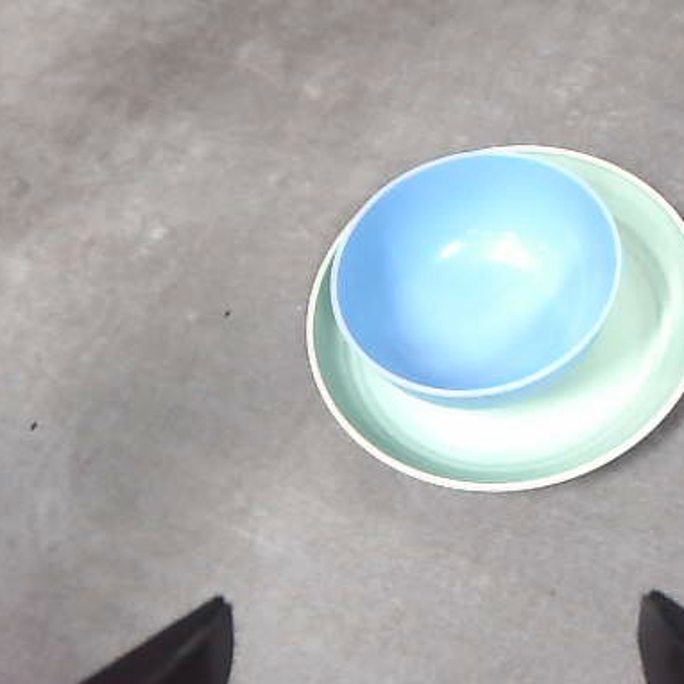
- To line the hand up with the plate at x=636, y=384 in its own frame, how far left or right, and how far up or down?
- Right by 99 mm and down by 52 mm.
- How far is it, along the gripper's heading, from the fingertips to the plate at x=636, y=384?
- 273 mm.
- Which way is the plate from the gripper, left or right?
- Right.
